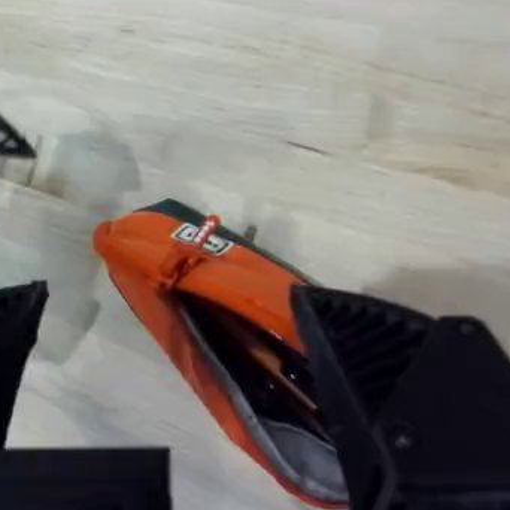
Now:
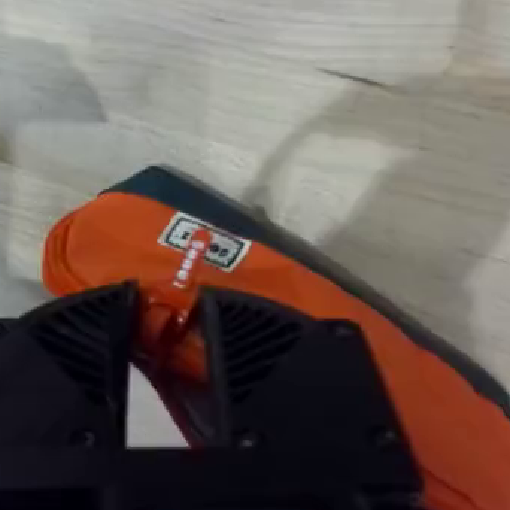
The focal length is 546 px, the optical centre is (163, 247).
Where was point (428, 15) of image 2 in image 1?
[351, 111]
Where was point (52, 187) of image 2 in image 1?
[93, 216]
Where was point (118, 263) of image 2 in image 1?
[144, 240]
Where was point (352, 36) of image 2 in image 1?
[304, 122]
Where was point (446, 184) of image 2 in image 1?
[365, 216]
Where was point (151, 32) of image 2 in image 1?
[173, 114]
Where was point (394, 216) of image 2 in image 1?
[332, 238]
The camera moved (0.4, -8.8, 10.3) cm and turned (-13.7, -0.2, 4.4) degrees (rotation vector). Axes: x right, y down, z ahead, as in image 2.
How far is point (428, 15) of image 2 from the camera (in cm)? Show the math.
Same point in image 1: (351, 111)
Lens distortion: small
Without the rotation = (351, 111) rotated by (13.7, 0.2, -4.4) degrees = (355, -56)
Shift in x = 355 - 428 = -73 px
Pixels from centre = 355 - 163 = 192 px
Depth = (focal length · move right - pixels from centre · move ahead) / shift = (546 · 0.4 - 192 · 10.3) / (-73) = (218.4 - 1977.6) / (-73) = -1759.2 / (-73) = 24.1 cm
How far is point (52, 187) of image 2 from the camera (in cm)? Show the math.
Same point in image 1: (93, 216)
Lens distortion: small
Without the rotation = (93, 216) rotated by (13.7, 0.2, -4.4) degrees = (85, 87)
Shift in y = 87 - 187 = -100 px
Pixels from centre = 87 - 247 = -160 px
Depth = (focal length · move down - pixels from centre · move ahead) / shift = (546 · (-8.8) - (-160) · 10.3) / (-100) = (-4804.8 - (-1648)) / (-100) = -3156.8 / (-100) = 31.6 cm
